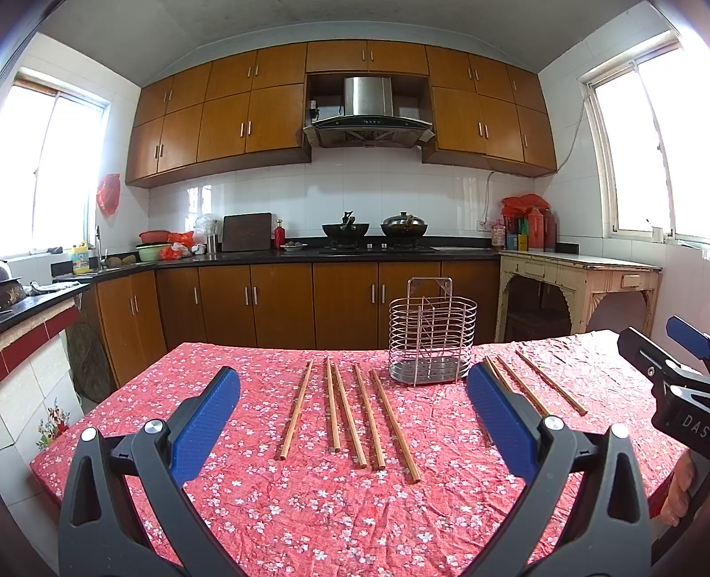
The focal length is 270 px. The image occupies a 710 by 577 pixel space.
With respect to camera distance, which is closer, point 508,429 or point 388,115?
point 508,429

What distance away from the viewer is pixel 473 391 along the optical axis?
0.335 feet

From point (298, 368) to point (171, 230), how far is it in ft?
7.473

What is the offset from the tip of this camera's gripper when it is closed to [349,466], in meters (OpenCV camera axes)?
(-0.005, 0.157, 0.120)

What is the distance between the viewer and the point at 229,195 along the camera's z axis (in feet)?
6.558

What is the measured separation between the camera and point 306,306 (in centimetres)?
157.9

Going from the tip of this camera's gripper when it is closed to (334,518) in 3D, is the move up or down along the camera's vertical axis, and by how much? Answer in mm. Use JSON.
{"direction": "down", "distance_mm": 171}

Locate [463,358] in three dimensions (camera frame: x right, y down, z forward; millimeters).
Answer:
(218, 141, 506)

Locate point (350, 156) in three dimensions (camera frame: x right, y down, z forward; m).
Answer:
(-0.028, -1.028, 1.962)

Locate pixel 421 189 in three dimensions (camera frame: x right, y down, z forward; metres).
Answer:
(0.530, -0.779, 2.011)

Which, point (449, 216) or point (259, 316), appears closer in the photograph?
point (259, 316)

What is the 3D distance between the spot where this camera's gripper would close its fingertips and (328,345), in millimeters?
1541

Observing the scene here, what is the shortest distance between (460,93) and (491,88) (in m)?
0.311

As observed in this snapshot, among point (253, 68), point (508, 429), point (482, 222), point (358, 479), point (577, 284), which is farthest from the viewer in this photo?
point (482, 222)

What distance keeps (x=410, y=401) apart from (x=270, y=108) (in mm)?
1935

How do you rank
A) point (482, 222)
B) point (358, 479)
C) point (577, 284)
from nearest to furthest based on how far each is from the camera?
point (358, 479), point (577, 284), point (482, 222)

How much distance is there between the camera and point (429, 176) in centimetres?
199.4

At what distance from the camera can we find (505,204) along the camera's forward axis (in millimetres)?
1959

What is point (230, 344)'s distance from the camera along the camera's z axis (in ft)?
5.313

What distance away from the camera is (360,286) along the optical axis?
156.3 cm

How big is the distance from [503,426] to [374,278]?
1.488 m

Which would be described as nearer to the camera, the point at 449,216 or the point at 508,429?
the point at 508,429

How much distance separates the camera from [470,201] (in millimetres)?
2028

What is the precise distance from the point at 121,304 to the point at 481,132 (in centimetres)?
260.5

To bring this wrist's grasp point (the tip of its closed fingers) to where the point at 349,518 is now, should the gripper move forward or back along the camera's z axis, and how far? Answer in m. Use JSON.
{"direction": "forward", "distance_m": 0.050}

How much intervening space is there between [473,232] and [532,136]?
98.7 centimetres

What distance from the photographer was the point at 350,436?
0.305 metres
